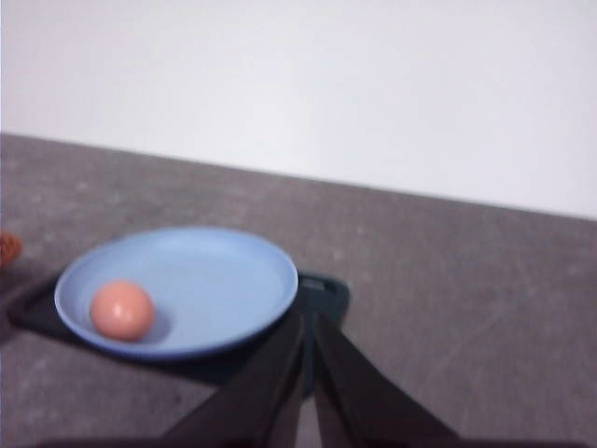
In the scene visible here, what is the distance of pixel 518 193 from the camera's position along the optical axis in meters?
0.70

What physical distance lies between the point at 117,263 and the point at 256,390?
0.37 metres

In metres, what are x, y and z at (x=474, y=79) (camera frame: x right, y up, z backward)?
(0.258, 0.220, -0.652)

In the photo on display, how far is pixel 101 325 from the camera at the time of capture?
12.05 inches

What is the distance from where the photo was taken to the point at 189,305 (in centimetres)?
37.4

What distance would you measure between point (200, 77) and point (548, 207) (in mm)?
633

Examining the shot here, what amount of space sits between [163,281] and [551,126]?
0.60 metres

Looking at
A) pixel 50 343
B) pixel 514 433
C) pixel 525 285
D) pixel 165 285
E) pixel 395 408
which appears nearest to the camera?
pixel 395 408

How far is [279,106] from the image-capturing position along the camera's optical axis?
29.02 inches

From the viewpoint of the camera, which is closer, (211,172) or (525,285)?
(525,285)

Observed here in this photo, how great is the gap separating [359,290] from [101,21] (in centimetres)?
67.8

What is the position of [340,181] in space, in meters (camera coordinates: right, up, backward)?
(0.062, 0.075, -0.763)

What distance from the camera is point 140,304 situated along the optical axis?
0.32 m

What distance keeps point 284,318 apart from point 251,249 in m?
0.10

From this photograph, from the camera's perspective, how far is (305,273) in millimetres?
440

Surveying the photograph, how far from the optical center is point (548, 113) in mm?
646

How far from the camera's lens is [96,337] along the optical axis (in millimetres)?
289

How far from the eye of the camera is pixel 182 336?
1.105ft

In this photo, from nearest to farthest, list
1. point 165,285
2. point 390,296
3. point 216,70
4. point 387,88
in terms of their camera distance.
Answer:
1. point 165,285
2. point 390,296
3. point 387,88
4. point 216,70

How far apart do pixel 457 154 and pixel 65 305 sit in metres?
0.60

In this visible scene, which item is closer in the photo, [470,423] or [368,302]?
[470,423]

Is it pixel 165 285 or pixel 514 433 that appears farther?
pixel 165 285

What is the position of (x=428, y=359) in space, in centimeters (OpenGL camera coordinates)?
(10.0, -11.2, -34.7)
